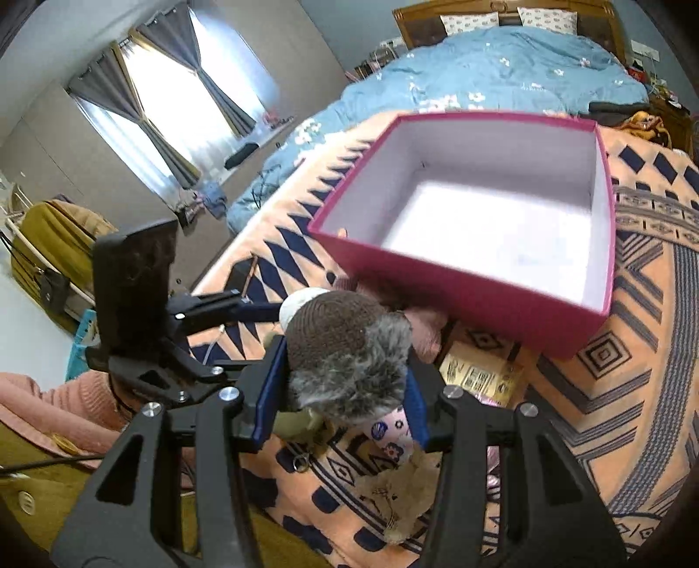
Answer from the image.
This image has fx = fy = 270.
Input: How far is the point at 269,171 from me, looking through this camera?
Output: around 107.8 cm
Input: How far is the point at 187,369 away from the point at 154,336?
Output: around 5.0 cm
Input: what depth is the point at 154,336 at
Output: around 15.3 cm
